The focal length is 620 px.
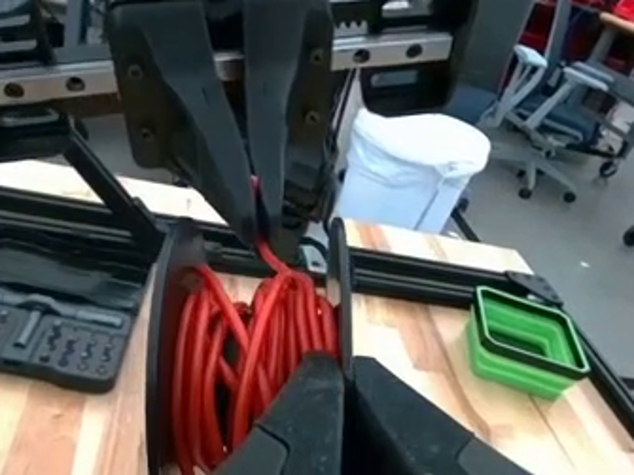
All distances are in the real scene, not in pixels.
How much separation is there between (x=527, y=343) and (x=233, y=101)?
575 mm

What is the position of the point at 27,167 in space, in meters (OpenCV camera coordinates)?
(-0.352, -0.085, 0.732)

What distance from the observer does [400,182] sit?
6.010 ft

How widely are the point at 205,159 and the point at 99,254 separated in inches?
19.01

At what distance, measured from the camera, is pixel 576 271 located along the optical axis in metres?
2.892

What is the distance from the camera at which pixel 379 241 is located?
843mm

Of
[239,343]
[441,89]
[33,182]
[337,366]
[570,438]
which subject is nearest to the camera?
[337,366]

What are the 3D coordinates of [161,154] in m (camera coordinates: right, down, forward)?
(-0.053, -0.028, 0.208)

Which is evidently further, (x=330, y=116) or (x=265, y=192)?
(x=330, y=116)

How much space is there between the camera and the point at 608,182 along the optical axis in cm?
423.4

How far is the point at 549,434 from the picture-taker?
596 millimetres

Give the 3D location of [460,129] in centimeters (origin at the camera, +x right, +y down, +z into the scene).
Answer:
(45.3, -34.0, 199.7)

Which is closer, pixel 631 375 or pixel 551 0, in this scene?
pixel 631 375

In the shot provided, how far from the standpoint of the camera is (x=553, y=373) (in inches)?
24.60

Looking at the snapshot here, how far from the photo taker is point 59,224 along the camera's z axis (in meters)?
0.631

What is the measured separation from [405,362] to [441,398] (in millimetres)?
52

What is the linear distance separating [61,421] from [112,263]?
8.24 inches

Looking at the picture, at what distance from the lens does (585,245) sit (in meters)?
3.193

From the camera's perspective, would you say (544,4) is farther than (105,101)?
Yes

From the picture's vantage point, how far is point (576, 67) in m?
3.552

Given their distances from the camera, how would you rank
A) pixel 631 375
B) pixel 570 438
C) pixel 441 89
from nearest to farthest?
pixel 441 89
pixel 570 438
pixel 631 375

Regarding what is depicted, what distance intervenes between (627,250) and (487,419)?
305.1 centimetres

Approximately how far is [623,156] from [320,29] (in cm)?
468.4
